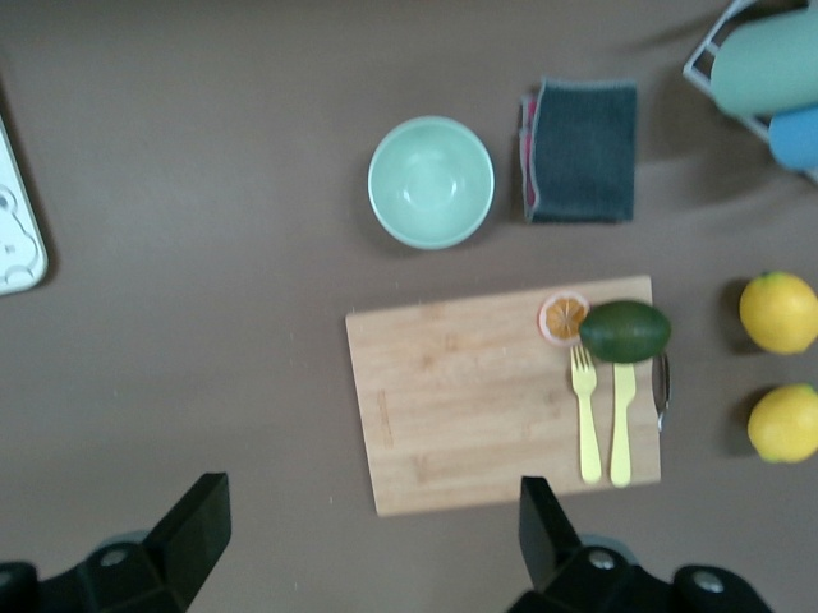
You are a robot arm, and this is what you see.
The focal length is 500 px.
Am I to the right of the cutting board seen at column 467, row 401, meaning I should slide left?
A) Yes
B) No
B

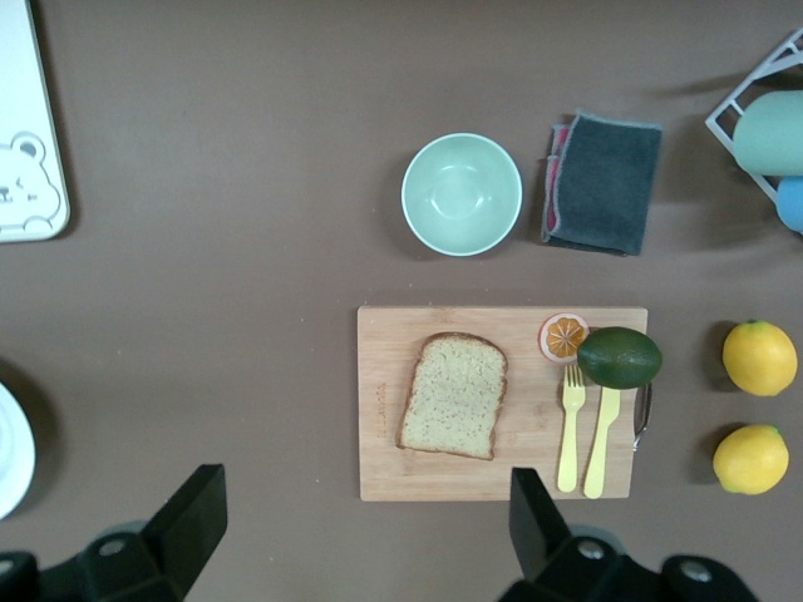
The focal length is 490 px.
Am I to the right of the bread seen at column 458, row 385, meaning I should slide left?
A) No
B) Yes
A

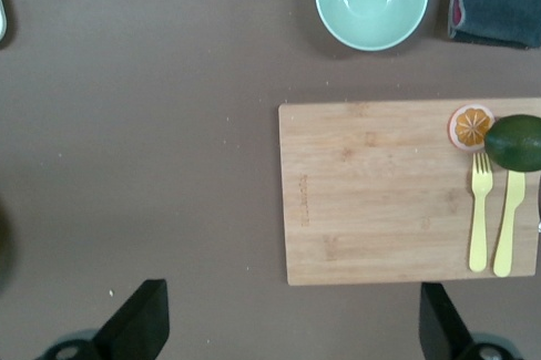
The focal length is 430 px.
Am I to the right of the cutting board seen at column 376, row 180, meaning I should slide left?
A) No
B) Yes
A

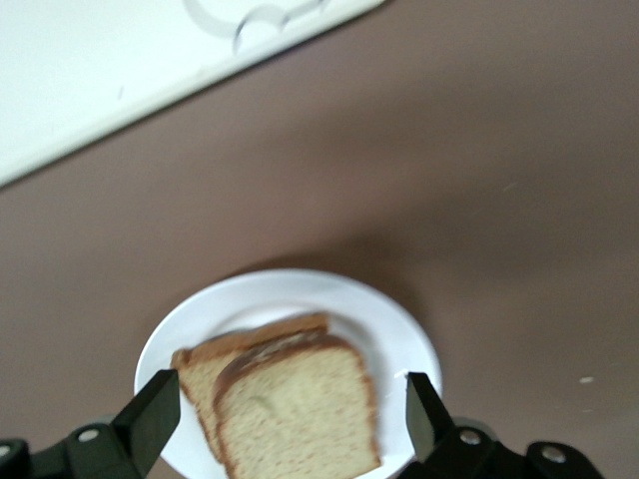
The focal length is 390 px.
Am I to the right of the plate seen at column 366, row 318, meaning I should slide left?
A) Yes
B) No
B

